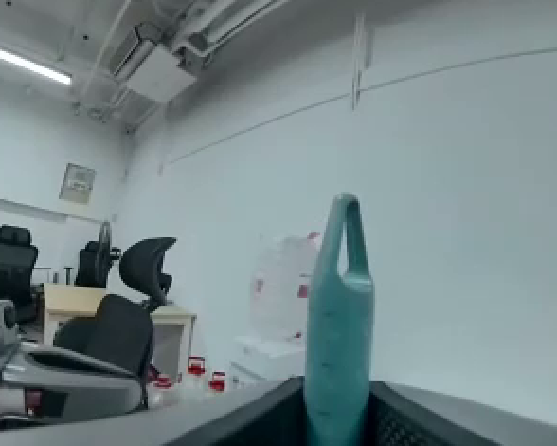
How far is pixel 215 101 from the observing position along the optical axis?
8.420ft

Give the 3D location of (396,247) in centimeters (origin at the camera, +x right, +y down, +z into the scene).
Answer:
(45.5, 9.3, 103.4)

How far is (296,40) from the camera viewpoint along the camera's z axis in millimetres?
1882

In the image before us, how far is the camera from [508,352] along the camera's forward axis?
65.4 centimetres

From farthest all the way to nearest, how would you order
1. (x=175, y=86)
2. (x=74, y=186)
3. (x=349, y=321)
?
1. (x=74, y=186)
2. (x=175, y=86)
3. (x=349, y=321)

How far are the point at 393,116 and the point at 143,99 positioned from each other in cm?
361.8

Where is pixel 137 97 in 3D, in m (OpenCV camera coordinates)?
(-1.920, -1.660, 3.646)

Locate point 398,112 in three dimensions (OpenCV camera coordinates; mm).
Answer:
(515, -498, 1154)

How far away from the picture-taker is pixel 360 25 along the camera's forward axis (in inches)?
56.34

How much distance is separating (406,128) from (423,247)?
0.52m

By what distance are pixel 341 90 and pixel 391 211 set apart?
0.77m

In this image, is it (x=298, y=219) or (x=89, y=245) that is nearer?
(x=298, y=219)

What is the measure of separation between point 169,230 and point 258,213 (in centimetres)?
130.5

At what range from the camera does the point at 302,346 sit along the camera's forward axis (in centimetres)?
116.2

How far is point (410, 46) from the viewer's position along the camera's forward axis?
3.872ft

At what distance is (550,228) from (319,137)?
1142 millimetres

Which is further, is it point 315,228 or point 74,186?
point 74,186

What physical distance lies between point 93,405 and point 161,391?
141.9cm

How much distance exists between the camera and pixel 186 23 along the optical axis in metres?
2.08

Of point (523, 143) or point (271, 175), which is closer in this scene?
point (523, 143)

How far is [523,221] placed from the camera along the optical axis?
707 millimetres

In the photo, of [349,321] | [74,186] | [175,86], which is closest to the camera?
[349,321]

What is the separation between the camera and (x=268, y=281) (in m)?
1.17
